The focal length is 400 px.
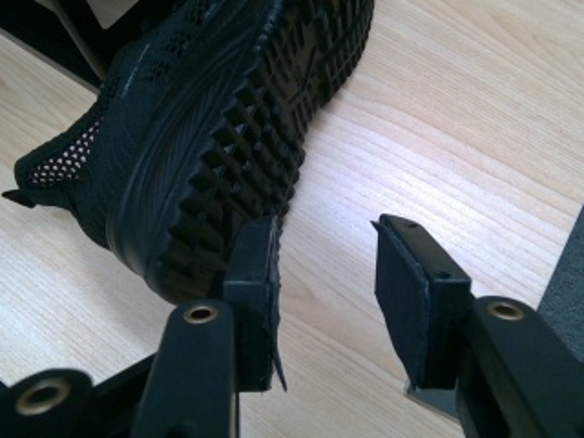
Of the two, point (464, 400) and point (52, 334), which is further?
point (52, 334)

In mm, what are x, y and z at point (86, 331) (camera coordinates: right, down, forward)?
(-103, 57, 200)

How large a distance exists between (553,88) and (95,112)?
276 millimetres

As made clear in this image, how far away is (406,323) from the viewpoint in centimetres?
8.1

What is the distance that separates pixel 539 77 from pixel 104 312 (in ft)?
0.984

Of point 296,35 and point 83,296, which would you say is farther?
point 83,296

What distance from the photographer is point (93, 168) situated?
0.576ft

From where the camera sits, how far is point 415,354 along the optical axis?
7.7 centimetres

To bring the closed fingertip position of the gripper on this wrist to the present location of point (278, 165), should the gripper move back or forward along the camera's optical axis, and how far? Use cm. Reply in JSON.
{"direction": "forward", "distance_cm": 8.2}

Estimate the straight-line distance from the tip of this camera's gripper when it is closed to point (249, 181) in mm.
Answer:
69

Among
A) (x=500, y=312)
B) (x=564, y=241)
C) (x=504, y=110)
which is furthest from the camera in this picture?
(x=504, y=110)

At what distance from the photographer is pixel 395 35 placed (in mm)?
268

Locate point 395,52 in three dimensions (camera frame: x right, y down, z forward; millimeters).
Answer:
(69, -112, 264)

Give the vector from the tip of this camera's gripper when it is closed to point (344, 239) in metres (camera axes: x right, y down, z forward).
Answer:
(0.019, 0.005, 0.106)

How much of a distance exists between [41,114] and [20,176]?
0.071m

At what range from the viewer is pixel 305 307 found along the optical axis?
20.4 cm

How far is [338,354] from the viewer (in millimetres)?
196

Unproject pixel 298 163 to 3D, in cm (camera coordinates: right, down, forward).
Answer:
(0.4, -3.0, 21.3)

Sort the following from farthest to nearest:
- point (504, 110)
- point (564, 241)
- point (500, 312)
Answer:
point (504, 110), point (564, 241), point (500, 312)

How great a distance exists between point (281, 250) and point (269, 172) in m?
0.050

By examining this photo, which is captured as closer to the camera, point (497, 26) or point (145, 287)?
point (145, 287)

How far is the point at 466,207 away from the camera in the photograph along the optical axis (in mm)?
227

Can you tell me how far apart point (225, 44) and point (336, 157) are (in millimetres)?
100

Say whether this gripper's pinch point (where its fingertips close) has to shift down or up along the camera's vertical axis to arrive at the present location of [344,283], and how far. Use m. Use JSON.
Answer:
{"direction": "down", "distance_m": 0.028}

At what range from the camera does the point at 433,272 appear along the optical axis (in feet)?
0.240

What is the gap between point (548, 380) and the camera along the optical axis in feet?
0.173

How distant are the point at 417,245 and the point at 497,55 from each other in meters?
0.240
